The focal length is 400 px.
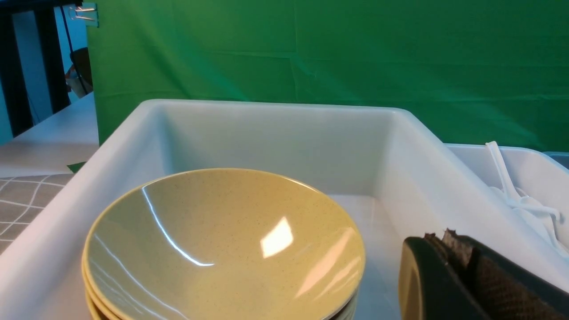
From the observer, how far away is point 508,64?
63.3 centimetres

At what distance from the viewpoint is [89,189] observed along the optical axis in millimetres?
379

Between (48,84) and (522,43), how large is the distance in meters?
1.126

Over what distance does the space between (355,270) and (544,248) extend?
0.158m

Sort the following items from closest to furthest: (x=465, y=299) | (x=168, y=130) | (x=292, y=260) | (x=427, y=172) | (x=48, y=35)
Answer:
(x=465, y=299)
(x=292, y=260)
(x=427, y=172)
(x=168, y=130)
(x=48, y=35)

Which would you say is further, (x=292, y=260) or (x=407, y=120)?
(x=407, y=120)

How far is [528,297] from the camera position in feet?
0.277

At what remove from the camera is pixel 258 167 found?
0.654 metres

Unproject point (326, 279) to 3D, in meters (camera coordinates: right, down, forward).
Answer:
(0.035, 0.100, 0.353)

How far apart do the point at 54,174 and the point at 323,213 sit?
521mm

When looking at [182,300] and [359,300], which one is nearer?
[182,300]

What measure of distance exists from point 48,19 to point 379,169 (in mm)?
992

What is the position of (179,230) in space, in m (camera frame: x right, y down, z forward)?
(-0.112, 0.069, 0.423)

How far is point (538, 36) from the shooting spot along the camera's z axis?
2.014 ft

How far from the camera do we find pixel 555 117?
673mm

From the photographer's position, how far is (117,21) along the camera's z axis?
1.998 feet

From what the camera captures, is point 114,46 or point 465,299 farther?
point 114,46

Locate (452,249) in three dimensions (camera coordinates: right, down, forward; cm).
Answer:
(4.3, 2.2, 10.5)

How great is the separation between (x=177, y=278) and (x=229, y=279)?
2.08 inches

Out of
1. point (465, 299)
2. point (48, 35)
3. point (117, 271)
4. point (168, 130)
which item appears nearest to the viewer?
point (465, 299)

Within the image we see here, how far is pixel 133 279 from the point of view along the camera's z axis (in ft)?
1.147

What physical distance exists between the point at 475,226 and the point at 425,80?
1.031 feet

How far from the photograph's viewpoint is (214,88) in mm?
653
